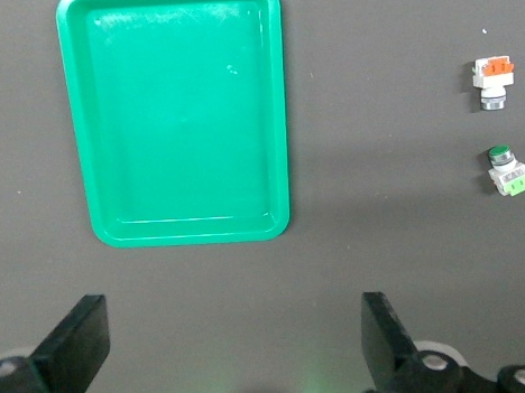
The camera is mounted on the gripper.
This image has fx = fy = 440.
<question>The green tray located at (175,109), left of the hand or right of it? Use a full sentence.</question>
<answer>Aligning the TCP with the green tray located at (175,109) requires a shift to the left.</answer>
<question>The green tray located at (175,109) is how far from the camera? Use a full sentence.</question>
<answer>The image puts the green tray located at (175,109) at a depth of 56.4 cm.</answer>
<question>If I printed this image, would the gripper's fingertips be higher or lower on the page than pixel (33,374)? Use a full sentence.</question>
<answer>In the image, the gripper's fingertips appear higher than pixel (33,374).</answer>
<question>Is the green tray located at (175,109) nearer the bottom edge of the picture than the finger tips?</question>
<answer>No.</answer>
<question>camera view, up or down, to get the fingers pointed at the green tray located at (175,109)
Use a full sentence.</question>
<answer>Aiming the end effector at the green tray located at (175,109) requires, in the camera image, a move up.</answer>
